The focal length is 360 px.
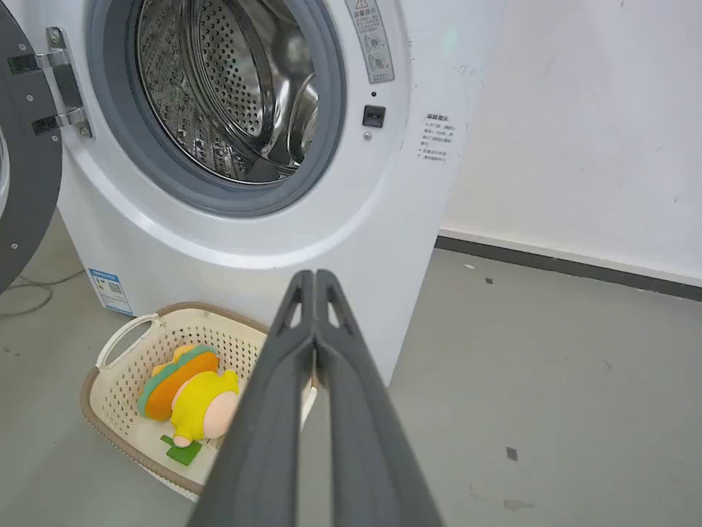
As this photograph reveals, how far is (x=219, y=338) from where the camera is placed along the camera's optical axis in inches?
23.75

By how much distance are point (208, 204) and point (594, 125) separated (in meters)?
0.806

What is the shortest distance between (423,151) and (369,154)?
0.210 ft

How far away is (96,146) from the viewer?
0.486 m

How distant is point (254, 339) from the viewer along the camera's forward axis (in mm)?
576

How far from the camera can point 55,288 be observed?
77.8 cm

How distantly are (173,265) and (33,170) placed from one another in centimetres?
23.4

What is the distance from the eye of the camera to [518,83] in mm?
778

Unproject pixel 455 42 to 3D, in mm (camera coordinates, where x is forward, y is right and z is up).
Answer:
(325, 92, 195)

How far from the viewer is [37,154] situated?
1.372ft

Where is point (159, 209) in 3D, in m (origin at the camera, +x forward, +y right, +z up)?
(0.532, -0.302, 0.085)

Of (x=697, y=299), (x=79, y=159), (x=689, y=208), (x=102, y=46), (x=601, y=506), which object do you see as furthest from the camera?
(x=697, y=299)

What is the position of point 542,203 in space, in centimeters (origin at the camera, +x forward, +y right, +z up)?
(92.4, 46.1, 14.5)

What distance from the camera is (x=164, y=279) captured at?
0.601 meters

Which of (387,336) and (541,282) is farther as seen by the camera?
(541,282)

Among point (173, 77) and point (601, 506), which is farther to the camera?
point (173, 77)

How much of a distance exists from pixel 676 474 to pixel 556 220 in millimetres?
556

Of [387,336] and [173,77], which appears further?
[173,77]

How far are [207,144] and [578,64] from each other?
0.779 meters

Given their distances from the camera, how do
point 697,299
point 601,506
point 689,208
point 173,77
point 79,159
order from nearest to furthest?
point 79,159, point 601,506, point 173,77, point 689,208, point 697,299

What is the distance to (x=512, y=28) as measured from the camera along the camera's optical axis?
0.722 meters

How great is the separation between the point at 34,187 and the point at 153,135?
0.584ft

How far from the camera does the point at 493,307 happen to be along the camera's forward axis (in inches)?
35.53
